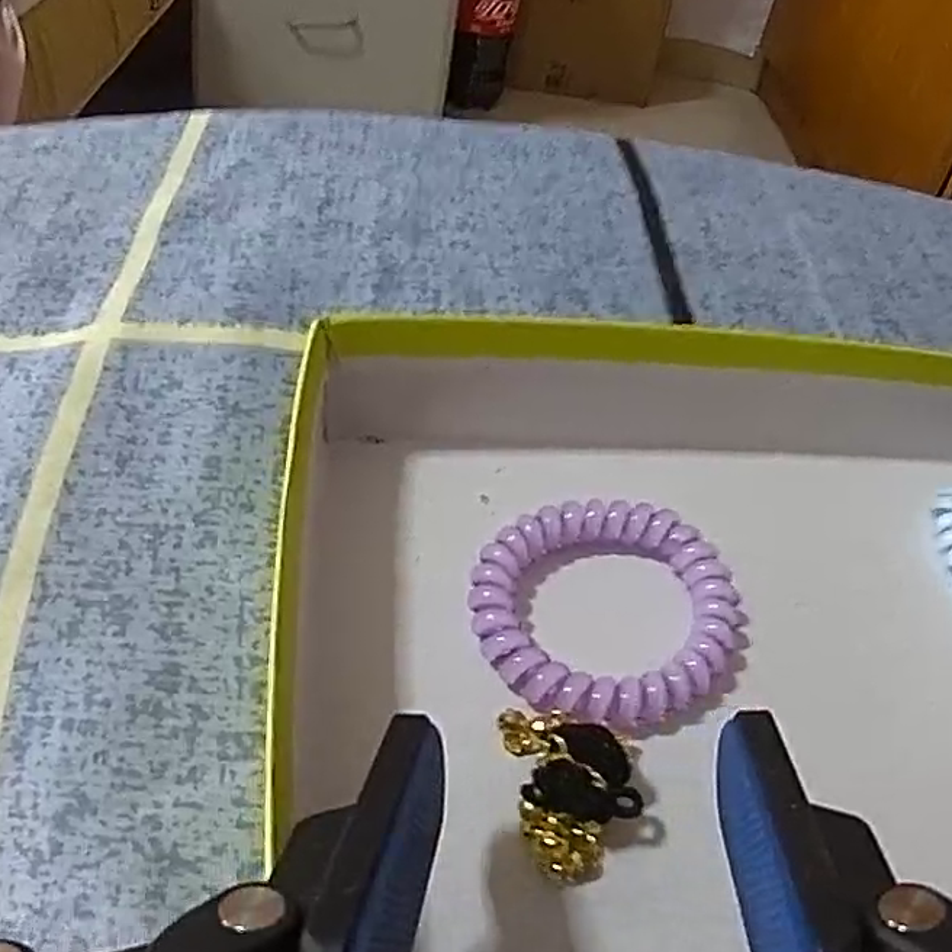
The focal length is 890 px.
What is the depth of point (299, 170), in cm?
26.2
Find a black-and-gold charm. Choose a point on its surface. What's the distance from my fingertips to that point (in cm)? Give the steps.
Where the fingertips would meet: pixel (573, 741), depth ≈ 13.1 cm
Black-and-gold charm: pixel (576, 790), depth ≈ 13.8 cm
Ahead = object depth - fingertip depth = 13.8 - 13.1 = 0.7 cm
Right of the fingertips ≈ 0.0 cm
Down from the fingertips ≈ 1.0 cm
Total distance = √(ahead² + right² + down²) = √(0.7² + 0.0² + 1.0²) = 1.2 cm
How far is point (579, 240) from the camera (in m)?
0.261
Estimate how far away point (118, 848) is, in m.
0.126
